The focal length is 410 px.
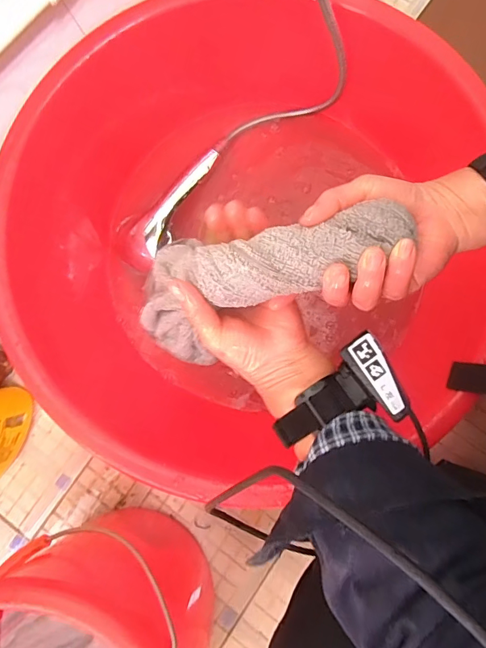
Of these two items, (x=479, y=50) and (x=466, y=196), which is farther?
(x=479, y=50)

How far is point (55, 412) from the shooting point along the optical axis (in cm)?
46.7

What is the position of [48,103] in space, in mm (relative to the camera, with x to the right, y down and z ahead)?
(-231, -274, 484)

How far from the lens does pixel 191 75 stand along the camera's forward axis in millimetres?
552

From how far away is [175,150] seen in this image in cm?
62.8

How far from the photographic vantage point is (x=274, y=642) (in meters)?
0.37

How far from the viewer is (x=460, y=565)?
0.26 metres

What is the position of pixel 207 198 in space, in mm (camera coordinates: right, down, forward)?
(-51, -205, 623)

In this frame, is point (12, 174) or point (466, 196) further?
point (12, 174)

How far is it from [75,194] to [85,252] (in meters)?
0.08

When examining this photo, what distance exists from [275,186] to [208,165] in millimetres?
110

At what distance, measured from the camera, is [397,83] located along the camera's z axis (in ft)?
1.60

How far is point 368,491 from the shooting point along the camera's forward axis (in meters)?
0.28

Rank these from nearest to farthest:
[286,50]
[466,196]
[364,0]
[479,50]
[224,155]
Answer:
[466,196], [364,0], [286,50], [224,155], [479,50]

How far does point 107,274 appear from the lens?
0.62 m

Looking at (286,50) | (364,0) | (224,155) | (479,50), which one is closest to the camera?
(364,0)

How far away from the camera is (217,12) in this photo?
1.557 feet

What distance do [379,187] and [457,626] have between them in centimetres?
25.7

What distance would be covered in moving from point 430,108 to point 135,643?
62.6 cm

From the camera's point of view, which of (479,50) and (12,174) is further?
(479,50)

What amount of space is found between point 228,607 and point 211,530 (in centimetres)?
9.9

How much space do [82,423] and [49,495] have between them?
0.27 m

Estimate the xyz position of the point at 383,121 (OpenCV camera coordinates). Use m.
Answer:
(0.205, -0.300, 0.541)
